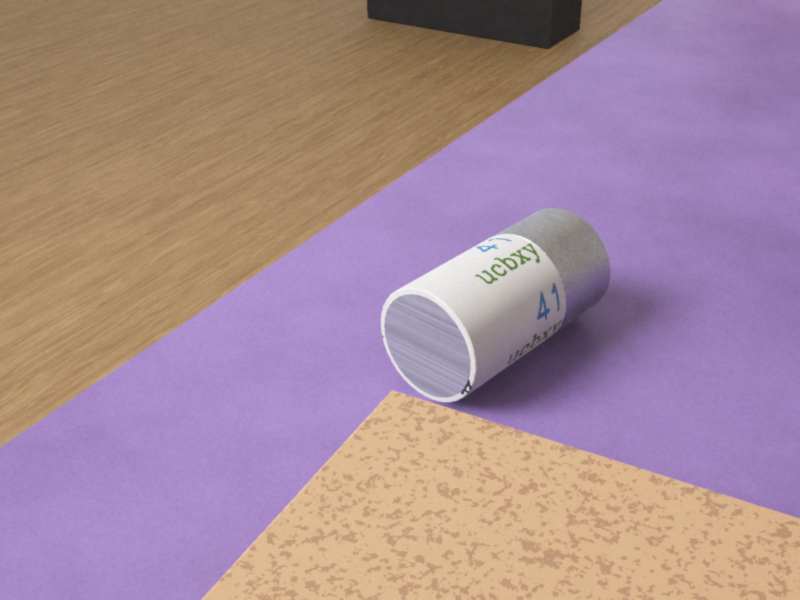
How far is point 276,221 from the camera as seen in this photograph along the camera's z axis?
182.7cm

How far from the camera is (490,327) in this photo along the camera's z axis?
203mm

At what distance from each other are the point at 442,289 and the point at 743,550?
0.264ft

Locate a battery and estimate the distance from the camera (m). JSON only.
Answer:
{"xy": [494, 303], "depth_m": 0.206}

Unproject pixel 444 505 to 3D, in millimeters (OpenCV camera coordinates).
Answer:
(7, 31, 154)

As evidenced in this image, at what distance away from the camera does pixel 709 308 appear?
24.6cm

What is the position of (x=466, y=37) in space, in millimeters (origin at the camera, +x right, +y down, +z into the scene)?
(182, -720, 2782)

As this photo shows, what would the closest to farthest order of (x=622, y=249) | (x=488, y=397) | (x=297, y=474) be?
(x=297, y=474)
(x=488, y=397)
(x=622, y=249)

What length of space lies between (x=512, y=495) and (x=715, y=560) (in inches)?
1.21

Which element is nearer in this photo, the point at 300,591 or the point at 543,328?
the point at 300,591

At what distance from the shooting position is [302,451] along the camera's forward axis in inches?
7.90

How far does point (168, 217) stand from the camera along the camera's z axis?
6.046 ft

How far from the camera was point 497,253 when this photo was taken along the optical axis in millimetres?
216

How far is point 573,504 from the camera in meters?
0.154

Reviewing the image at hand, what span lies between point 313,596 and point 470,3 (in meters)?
2.746

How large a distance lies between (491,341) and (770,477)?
59 mm

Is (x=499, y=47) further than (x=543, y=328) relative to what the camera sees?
Yes

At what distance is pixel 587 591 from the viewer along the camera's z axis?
5.46 inches
